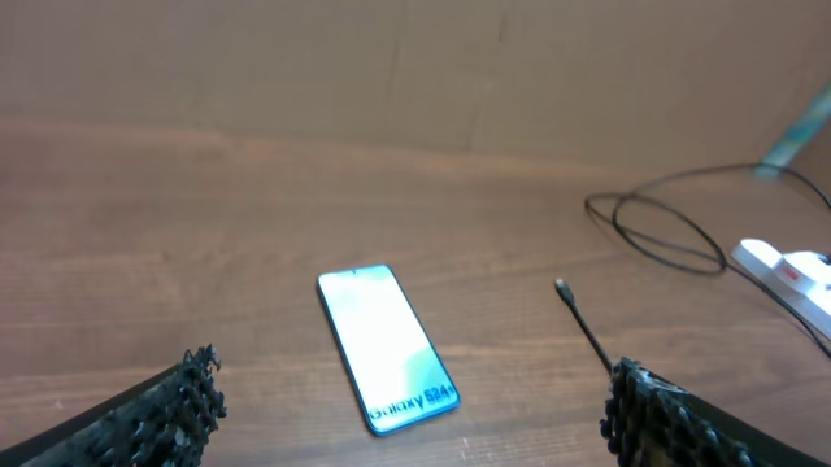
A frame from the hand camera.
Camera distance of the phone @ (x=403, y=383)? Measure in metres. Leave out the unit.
0.326
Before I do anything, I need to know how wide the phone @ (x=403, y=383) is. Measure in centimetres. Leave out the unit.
7.3
